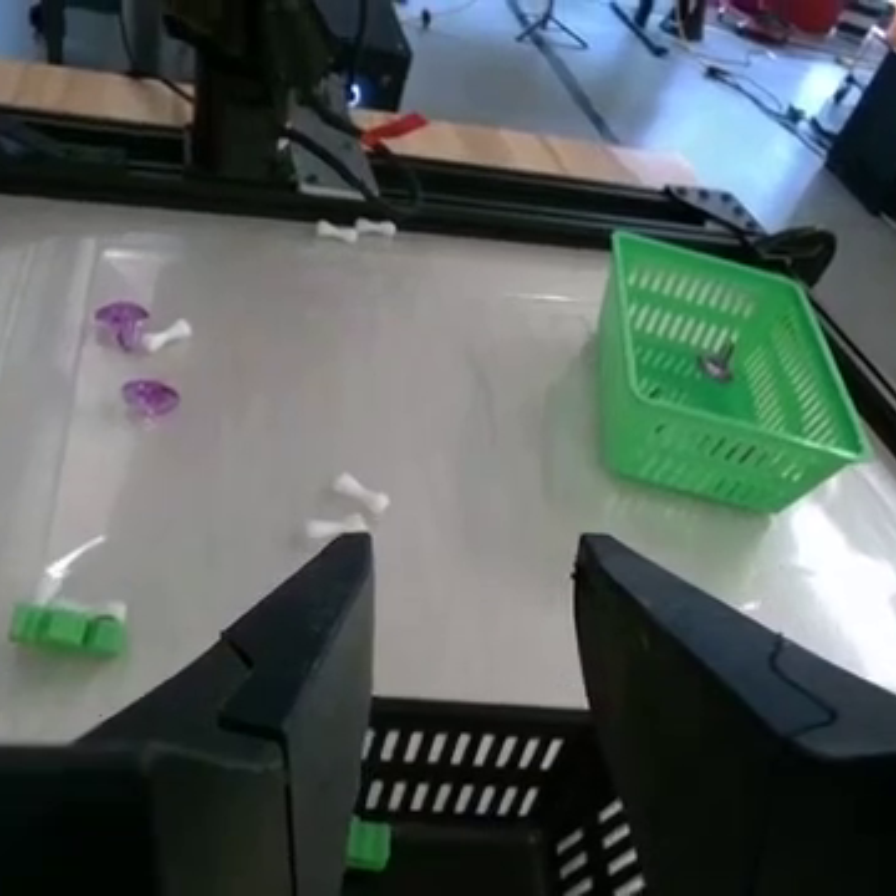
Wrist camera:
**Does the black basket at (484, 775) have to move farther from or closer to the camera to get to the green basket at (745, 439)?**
farther

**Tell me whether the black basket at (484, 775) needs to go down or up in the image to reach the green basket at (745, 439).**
up

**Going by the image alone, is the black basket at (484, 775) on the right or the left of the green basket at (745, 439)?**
left

